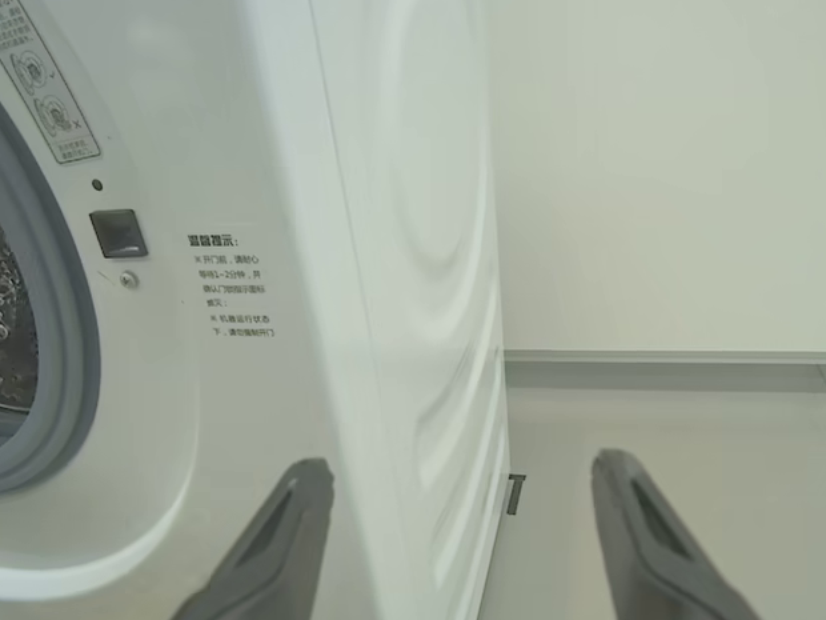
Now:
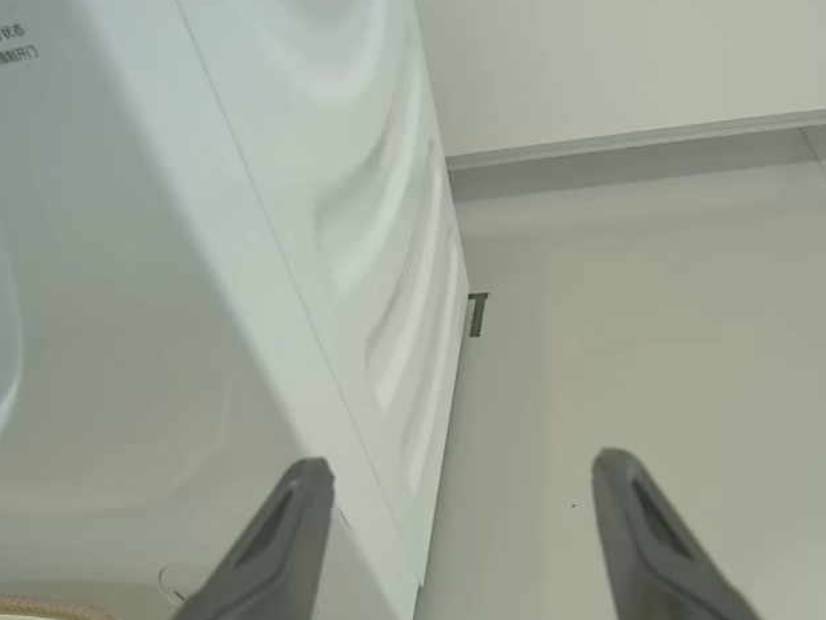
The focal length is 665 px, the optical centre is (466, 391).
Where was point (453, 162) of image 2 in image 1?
[509, 355]
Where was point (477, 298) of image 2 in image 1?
[516, 478]
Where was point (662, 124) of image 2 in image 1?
[693, 347]
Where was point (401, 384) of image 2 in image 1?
[451, 564]
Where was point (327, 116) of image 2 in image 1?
[431, 349]
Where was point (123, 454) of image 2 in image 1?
hidden
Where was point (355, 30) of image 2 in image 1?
[457, 279]
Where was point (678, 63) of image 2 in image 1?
[710, 299]
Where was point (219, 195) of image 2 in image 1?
[362, 422]
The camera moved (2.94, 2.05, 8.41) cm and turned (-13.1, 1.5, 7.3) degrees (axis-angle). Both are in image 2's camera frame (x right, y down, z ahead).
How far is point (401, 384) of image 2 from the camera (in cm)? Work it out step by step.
Match in image 1: (451, 564)
Lens distortion: small
Without the rotation = (451, 564) rotated by (13.1, -1.5, -7.3) degrees = (446, 410)
Shift in x = 446 - 401 = 45 px
Pixels from centre = 446 - 466 = -20 px
Depth = (focal length * move right - pixels from centre * move ahead) / shift = (665 * 2.94 - (-20) * 8.41) / 45 = (1955.1 - (-168.2)) / 45 = 2123.3 / 45 = 47.2 cm
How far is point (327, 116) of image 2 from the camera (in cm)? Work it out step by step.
Match in image 1: (431, 349)
Lens distortion: small
Without the rotation = (431, 349) rotated by (13.1, -1.5, -7.3) degrees = (396, 198)
Shift in y = 198 - 116 = 82 px
Pixels from centre = 198 - 391 = -193 px
Depth = (focal length * move down - pixels from centre * move ahead) / shift = (665 * 2.05 - (-193) * 8.41) / 82 = (1363.25 - (-1623.13)) / 82 = 2986.38 / 82 = 36.4 cm
